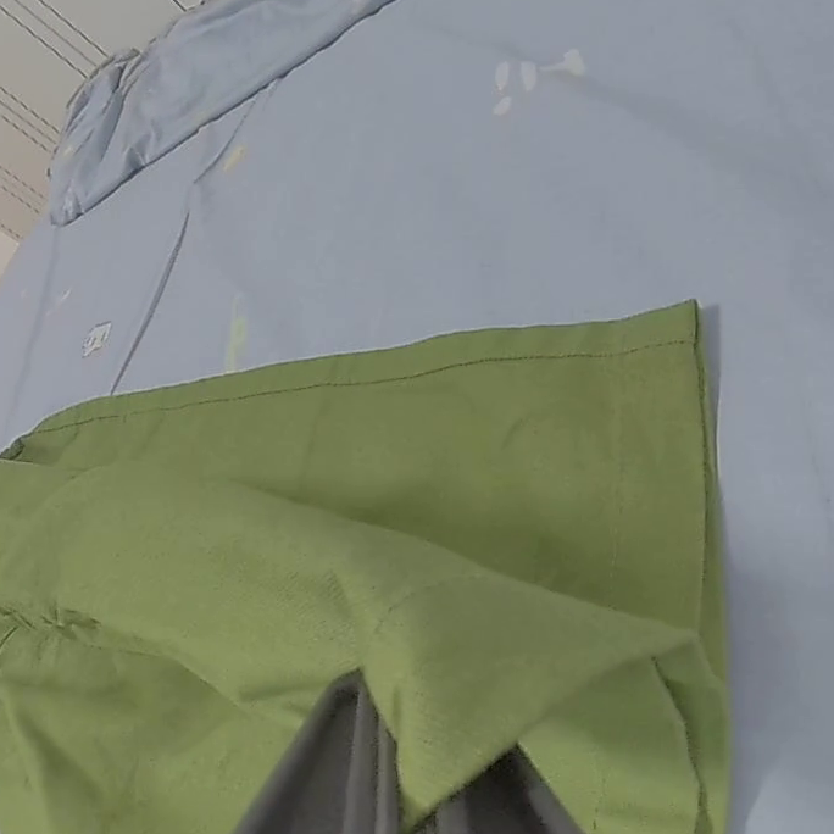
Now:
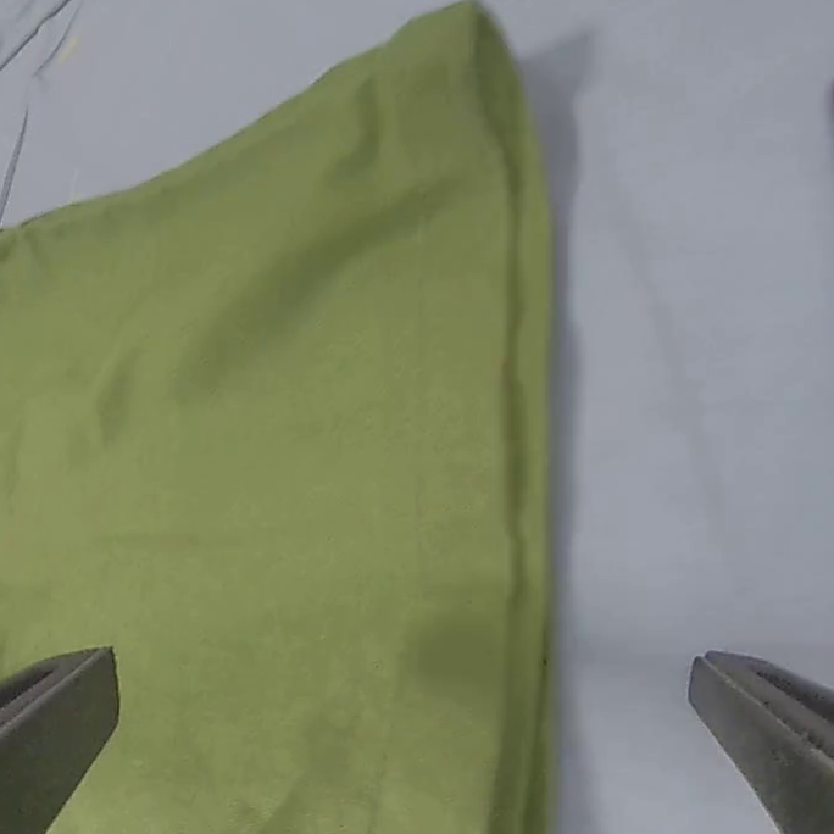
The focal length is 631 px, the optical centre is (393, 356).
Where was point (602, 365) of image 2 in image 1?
[781, 611]
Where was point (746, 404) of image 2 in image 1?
out of view
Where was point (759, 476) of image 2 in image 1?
out of view
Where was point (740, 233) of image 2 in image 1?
out of view
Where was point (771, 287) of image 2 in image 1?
out of view
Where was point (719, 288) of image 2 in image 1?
out of view
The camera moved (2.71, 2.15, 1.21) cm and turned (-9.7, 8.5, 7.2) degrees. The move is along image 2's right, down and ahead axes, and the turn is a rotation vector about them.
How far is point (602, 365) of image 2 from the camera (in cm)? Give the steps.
Match in image 1: (781, 611)
Lens distortion: too large to triangulate
Estimated depth ≈ 12.0 cm
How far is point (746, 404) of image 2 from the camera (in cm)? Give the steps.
Match in image 1: out of view, so can't triangulate
Estimated depth ≈ 10.2 cm
